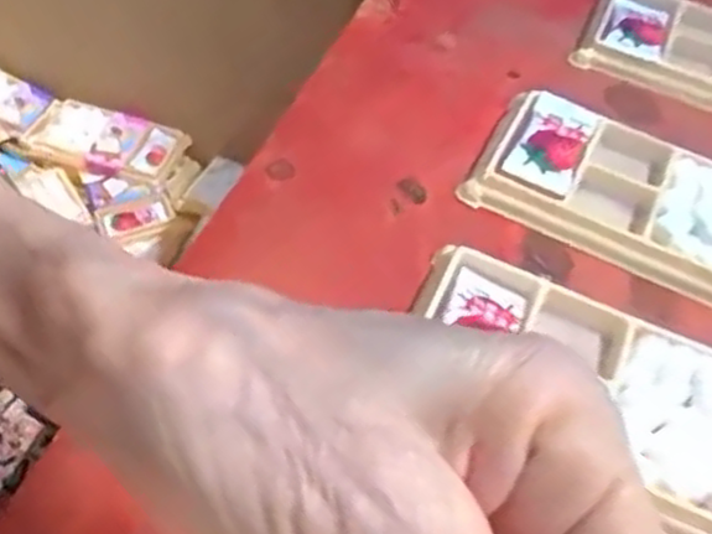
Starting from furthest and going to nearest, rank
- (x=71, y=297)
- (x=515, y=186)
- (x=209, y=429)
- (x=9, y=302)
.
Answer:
(x=515, y=186) > (x=9, y=302) > (x=71, y=297) > (x=209, y=429)

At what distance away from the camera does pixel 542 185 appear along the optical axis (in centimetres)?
35.6

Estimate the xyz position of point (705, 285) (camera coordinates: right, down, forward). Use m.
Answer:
(0.139, 0.008, 0.345)

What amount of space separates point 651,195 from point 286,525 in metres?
0.28

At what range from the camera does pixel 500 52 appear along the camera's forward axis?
43.5 centimetres

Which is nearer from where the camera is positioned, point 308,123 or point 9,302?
point 9,302

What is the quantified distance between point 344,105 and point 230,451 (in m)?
0.29

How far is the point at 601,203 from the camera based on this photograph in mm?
361

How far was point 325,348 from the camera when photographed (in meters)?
0.13

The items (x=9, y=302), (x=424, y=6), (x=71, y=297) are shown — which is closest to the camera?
(x=71, y=297)

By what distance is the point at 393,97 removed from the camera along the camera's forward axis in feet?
1.33

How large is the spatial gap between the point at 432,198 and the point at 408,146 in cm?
3.4

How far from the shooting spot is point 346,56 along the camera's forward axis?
41.2 cm

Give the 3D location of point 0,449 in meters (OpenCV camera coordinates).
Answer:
(-0.143, 0.073, 0.324)

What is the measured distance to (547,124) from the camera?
37.7 centimetres

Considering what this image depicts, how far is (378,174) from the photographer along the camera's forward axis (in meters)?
0.37

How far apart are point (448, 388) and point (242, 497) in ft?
0.12

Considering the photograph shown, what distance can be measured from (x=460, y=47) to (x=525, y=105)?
0.06 meters

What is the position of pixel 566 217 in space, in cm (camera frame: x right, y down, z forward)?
(8.6, -2.0, 35.1)

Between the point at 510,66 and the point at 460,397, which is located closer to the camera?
the point at 460,397

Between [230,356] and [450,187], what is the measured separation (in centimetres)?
24.6

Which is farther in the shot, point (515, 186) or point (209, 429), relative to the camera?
point (515, 186)

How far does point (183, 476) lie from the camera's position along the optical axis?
12.8cm
